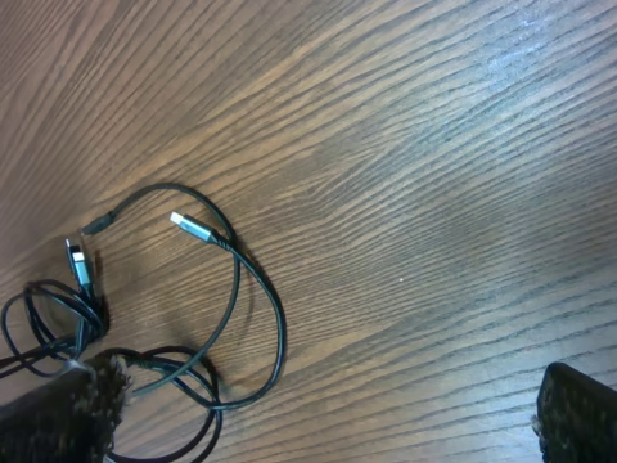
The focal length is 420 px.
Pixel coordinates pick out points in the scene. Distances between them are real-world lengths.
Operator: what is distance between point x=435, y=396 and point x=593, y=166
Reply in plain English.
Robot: roughly 14.9cm
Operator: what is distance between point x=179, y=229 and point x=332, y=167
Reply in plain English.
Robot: roughly 13.4cm
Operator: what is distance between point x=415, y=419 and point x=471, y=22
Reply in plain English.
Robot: roughly 21.9cm
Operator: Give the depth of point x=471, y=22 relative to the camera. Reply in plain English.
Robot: Somewhere near 18.7cm.
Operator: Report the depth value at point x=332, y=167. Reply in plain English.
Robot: Depth: 23.9cm.
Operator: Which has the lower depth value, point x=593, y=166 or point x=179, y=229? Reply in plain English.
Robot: That would be point x=593, y=166.
